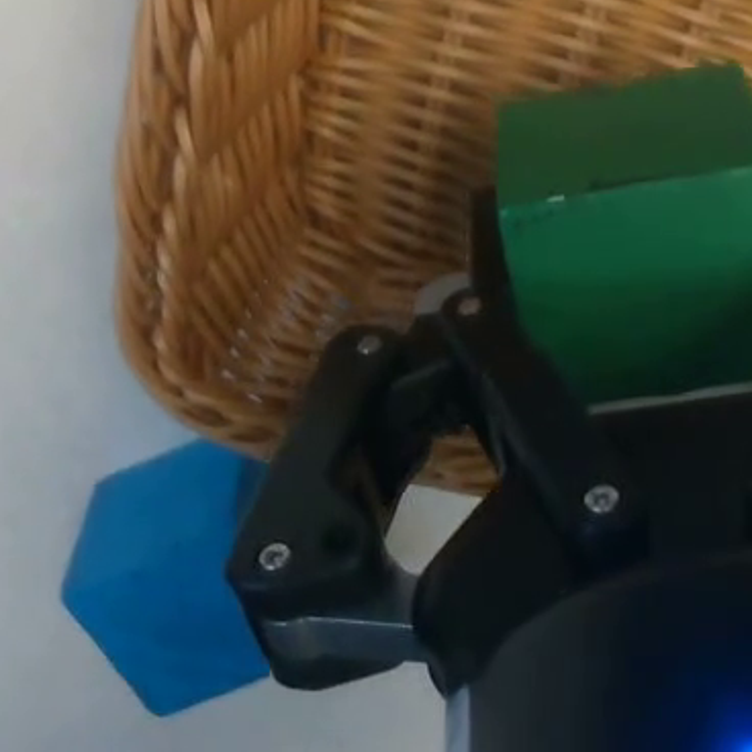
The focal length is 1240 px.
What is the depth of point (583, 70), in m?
0.292
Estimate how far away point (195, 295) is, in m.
0.270
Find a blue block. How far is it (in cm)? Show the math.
Position in the image: (146, 587)
Endpoints: (160, 457), (166, 714)
Apparent size = sqrt((166 - 160)**2 + (714 - 457)**2) = 257 px
Real size ~ 7.0 cm
Distance = focal length * real size / apparent size = 1240 * 7.0 / 257 = 33.8 cm
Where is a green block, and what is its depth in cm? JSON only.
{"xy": [614, 264], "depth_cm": 19.2}
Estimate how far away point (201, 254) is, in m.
0.268
